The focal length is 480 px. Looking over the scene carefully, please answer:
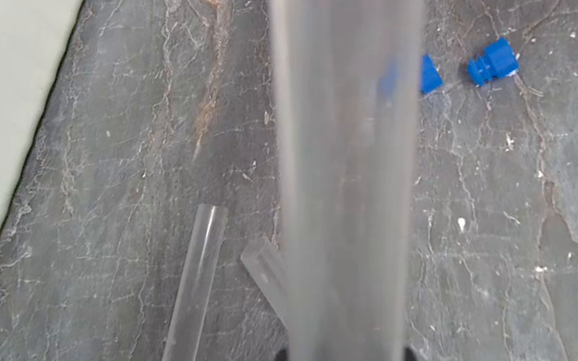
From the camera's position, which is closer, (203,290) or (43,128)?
(203,290)

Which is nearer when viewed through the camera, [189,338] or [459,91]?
[459,91]

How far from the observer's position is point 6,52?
11.38 inches

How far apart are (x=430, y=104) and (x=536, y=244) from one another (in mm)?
75

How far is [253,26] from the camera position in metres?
0.281

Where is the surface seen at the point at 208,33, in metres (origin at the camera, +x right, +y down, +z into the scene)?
(-0.048, -0.085, 0.293)

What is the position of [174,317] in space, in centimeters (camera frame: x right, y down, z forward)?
(-5.3, 6.0, 25.4)

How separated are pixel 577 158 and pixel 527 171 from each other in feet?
0.068

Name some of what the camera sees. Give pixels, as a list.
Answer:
- test tube (346, 61)

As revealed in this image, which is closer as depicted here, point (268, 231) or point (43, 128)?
point (268, 231)

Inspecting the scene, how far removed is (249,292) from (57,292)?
11.5 cm

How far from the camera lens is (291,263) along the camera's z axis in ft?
0.219

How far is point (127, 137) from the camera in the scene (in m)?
0.297

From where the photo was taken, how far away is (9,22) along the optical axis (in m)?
0.287

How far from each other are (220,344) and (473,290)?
0.384 feet

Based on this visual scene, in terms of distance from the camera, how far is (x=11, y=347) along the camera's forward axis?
289 millimetres

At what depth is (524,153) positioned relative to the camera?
0.204m

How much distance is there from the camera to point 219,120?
274 millimetres
